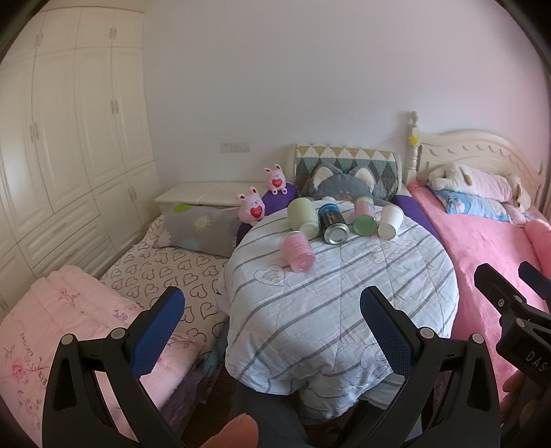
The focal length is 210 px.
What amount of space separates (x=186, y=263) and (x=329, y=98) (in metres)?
1.396

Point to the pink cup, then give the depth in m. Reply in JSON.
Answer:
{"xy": [298, 255], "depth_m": 0.421}

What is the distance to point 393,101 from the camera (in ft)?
3.486

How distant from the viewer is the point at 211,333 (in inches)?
30.24

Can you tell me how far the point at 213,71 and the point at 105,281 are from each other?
171.0cm

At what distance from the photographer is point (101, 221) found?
1395mm

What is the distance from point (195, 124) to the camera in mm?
1594

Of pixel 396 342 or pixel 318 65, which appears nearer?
pixel 396 342

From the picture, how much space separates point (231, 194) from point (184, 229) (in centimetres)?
45.8

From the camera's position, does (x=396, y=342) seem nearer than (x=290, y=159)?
Yes

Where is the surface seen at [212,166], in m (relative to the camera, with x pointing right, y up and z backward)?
(-0.504, 0.524, -1.762)

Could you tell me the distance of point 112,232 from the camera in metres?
1.519

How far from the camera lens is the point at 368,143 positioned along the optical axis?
1278mm

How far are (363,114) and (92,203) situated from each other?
216.5cm

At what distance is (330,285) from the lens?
0.402 m

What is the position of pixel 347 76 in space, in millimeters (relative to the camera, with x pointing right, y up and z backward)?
(514, 996, -1082)

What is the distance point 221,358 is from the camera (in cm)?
80.6

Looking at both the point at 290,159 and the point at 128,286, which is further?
the point at 290,159
